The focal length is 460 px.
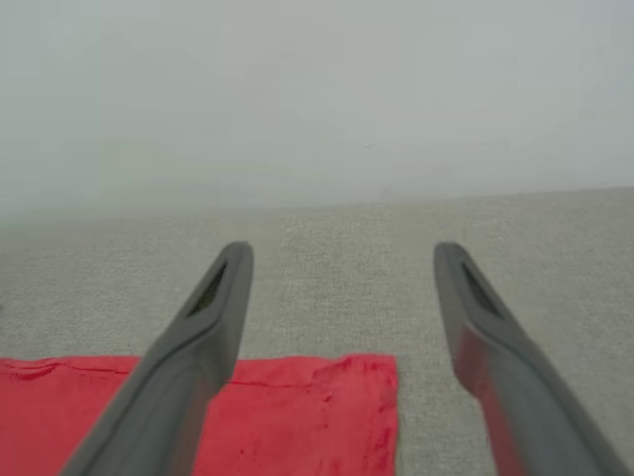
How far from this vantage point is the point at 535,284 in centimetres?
28.7

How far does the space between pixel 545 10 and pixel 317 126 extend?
272 millimetres

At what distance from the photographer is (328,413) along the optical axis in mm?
230

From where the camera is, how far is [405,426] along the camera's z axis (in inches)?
8.71

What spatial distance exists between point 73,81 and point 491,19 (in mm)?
484

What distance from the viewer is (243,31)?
1.626 feet

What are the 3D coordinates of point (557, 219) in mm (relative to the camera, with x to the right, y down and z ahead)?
(189, -15, 349)

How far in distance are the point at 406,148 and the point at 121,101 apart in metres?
0.35

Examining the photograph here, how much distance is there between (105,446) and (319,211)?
35.6cm

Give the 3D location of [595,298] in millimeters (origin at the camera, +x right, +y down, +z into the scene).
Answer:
(170, 37, 272)

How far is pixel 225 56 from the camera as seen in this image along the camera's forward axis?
1.685 feet

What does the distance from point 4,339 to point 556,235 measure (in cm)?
39.8

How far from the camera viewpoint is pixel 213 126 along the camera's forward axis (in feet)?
1.86

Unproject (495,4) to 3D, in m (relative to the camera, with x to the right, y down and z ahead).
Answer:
(0.182, -0.239, 0.452)

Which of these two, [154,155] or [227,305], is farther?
[154,155]

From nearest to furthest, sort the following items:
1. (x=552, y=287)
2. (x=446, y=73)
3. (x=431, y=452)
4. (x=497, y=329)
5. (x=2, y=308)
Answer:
(x=497, y=329)
(x=431, y=452)
(x=552, y=287)
(x=2, y=308)
(x=446, y=73)

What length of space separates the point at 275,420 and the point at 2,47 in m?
0.56

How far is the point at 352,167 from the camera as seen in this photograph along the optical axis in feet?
1.90

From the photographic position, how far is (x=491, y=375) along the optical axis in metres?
0.07

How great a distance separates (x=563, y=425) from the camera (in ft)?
0.21

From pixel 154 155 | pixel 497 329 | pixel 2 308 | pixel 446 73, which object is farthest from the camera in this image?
pixel 154 155

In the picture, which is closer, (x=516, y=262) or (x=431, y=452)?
(x=431, y=452)

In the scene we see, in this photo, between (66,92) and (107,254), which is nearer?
(107,254)
